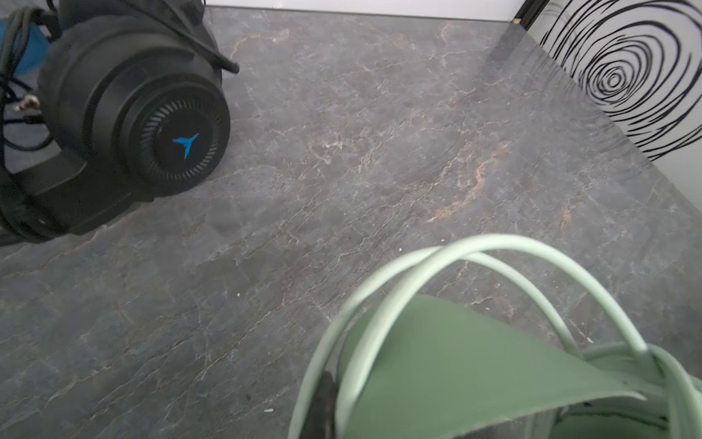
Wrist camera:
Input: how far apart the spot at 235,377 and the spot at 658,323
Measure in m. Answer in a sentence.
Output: As the crow flies, the spot at 235,377 to the spot at 658,323 is 0.403 metres.
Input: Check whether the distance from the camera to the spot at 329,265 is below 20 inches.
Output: yes
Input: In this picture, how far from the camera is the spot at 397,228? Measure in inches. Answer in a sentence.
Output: The z-distance from the camera to the spot at 397,228 is 10.1 inches.
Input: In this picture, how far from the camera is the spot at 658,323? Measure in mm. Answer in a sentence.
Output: The distance from the camera to the spot at 658,323 is 287 millimetres.
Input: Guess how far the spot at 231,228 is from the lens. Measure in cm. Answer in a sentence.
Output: Measured from the camera, the spot at 231,228 is 21.5 centimetres away.
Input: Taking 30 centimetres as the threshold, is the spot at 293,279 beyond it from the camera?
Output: no
